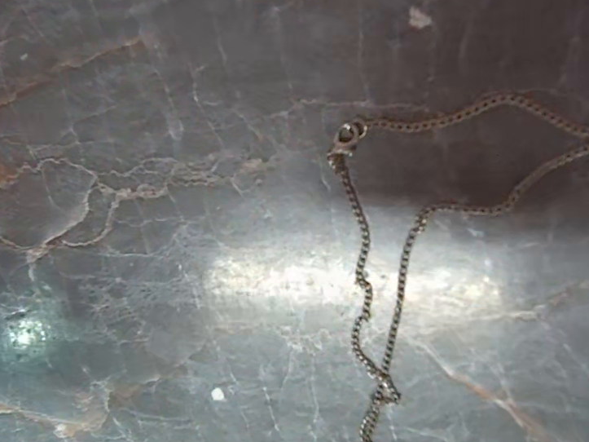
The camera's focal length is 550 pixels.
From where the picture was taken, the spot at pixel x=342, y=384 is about 0.172 m away.
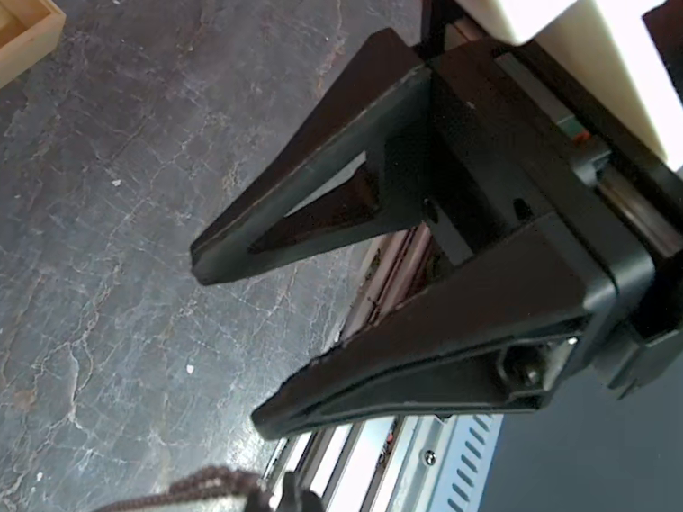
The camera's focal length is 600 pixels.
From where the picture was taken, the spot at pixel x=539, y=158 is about 0.147 m away.
